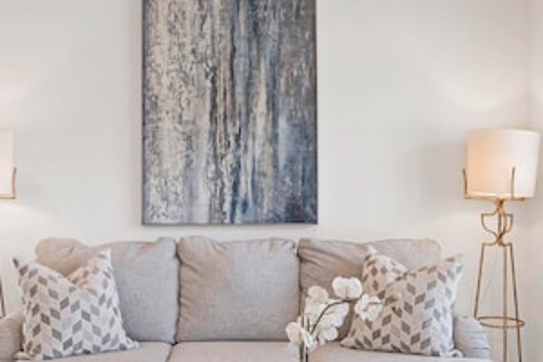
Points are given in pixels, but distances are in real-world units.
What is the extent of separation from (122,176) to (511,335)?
7.84 feet

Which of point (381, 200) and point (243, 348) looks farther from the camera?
point (381, 200)

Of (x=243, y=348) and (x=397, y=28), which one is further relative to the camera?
(x=397, y=28)

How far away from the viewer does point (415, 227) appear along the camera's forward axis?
149 inches

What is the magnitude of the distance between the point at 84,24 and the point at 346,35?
1.48m

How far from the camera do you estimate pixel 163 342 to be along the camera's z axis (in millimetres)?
3156

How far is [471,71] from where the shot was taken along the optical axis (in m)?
3.81

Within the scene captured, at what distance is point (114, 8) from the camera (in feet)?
12.0

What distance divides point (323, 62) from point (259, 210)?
912 millimetres

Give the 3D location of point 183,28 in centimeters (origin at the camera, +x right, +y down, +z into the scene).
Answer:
(-49, -85, 364)

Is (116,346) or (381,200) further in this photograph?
(381,200)

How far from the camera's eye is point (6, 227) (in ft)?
11.9

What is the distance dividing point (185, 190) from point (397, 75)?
1.36m

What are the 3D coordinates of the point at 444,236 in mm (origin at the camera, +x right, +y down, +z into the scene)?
(975, 314, 3791)

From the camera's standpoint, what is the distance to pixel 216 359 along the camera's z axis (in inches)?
111

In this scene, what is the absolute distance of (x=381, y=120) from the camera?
12.4 ft

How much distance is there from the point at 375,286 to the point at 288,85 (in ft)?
4.08

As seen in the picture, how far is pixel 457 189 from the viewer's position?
3792 millimetres

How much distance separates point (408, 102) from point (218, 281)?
1.49 metres

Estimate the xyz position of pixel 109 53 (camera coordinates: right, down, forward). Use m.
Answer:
(-0.92, -0.72, 3.67)

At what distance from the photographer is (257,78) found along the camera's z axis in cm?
367
